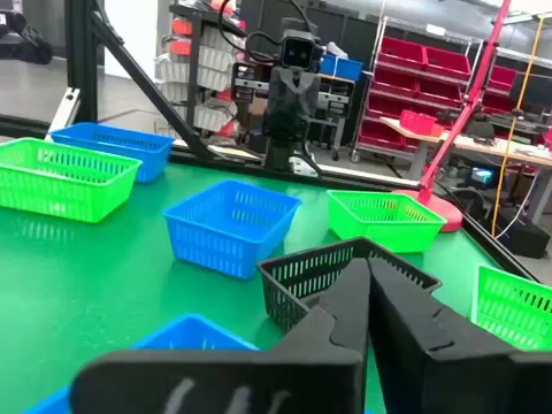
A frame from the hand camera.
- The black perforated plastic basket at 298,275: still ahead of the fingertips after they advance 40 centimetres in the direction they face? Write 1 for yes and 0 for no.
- 0
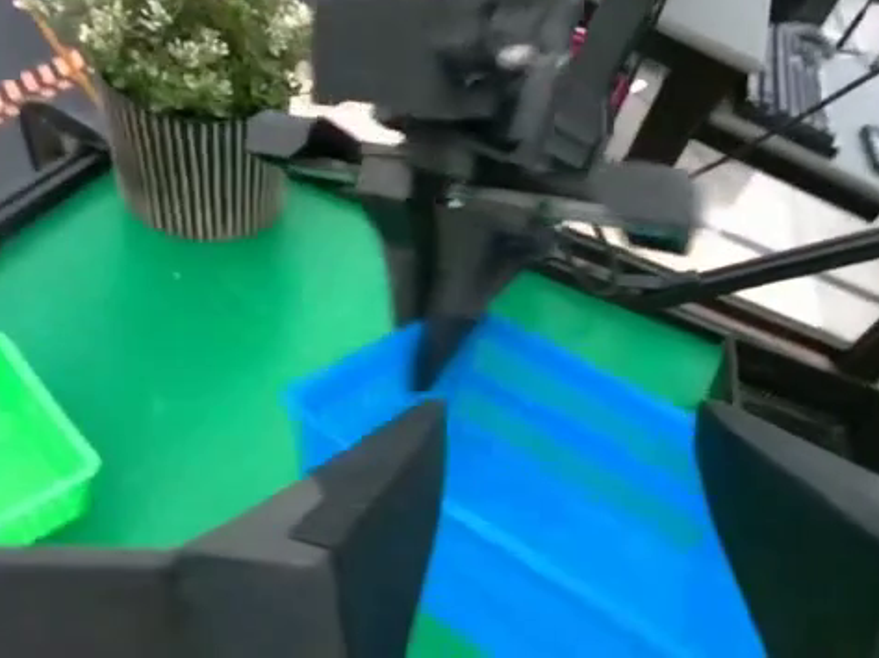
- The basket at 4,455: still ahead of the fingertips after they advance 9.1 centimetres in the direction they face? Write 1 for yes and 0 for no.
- 1
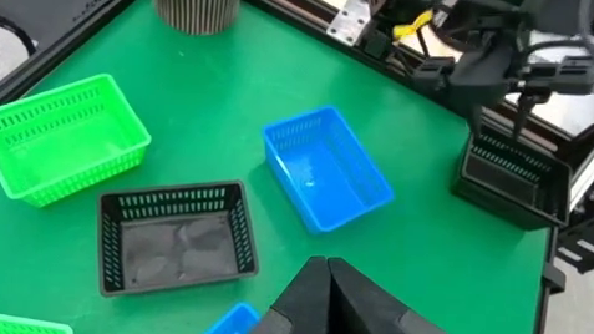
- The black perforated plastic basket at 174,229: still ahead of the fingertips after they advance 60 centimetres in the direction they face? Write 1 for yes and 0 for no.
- 0
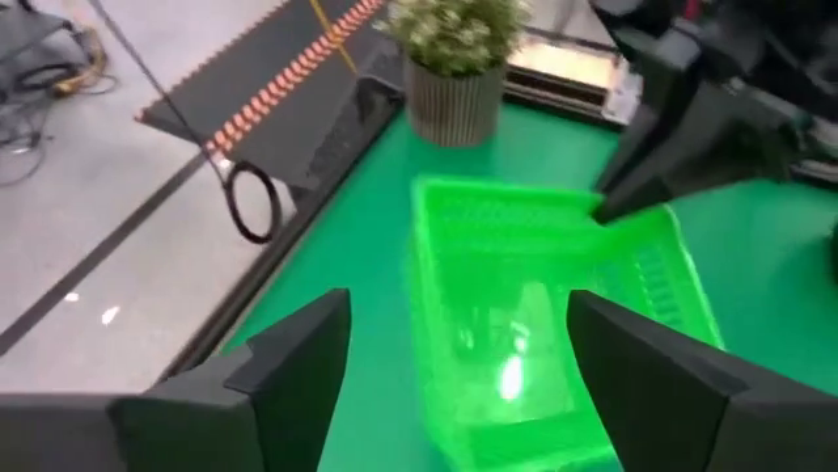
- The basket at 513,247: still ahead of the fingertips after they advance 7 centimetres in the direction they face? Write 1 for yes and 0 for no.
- 1
